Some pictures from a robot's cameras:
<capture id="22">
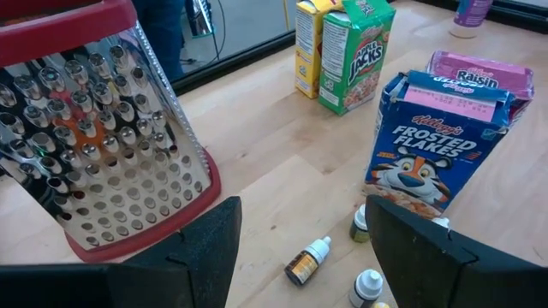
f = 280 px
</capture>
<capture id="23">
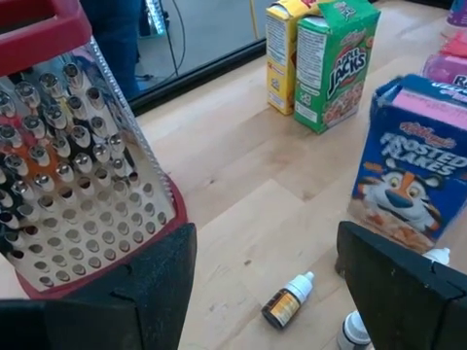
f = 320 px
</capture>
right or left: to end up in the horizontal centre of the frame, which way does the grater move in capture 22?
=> Right
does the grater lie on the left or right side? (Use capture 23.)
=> Left
